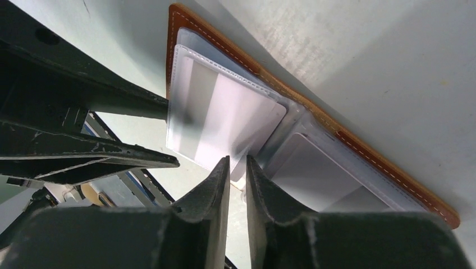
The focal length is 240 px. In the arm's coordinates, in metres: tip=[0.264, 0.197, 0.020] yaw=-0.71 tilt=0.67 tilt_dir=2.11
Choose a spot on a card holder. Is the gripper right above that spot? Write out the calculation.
Card holder: pixel (184, 19)
Spot straight below the gripper: (237, 161)
Gap right in the picture ≈ -0.036 m
Gap up in the picture ≈ 0.076 m
Picture right, in the arm's axes = (cos(yaw), sin(yaw)) = (cos(-0.71), sin(-0.71)) = (0.758, -0.652)
Picture up, in the arm's axes = (-sin(yaw), cos(yaw)) = (0.652, 0.758)
Move = gap right * picture right + gap up * picture up = -0.036 * (0.758, -0.652) + 0.076 * (0.652, 0.758) = (0.022, 0.081) m
New position = tip + move = (0.264, 0.197) + (0.022, 0.081) = (0.286, 0.278) m
Length of the move = sqrt(0.022^2 + 0.081^2) = 0.084 m
Lined up (within 0.02 m)? 0.084 >= 0.02, so no
